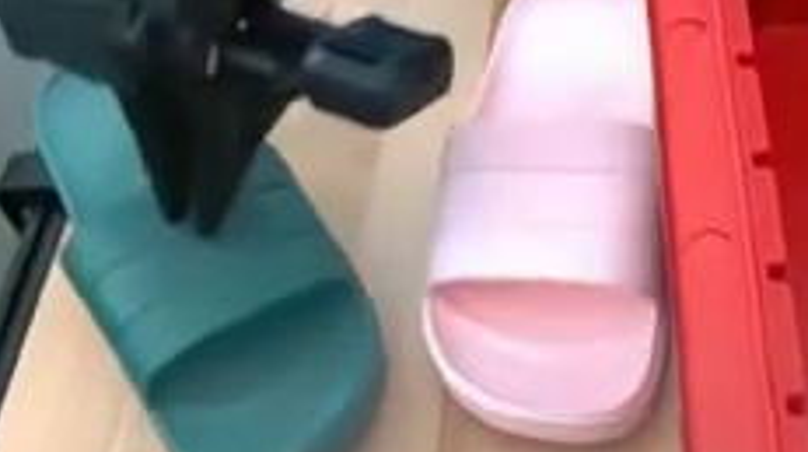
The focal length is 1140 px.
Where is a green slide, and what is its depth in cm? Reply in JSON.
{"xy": [229, 313], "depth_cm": 42.7}
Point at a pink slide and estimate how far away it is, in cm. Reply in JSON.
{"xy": [540, 320], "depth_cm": 43.3}
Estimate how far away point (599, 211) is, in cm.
42.5
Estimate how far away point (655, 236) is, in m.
0.43
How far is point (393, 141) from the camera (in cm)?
53.5
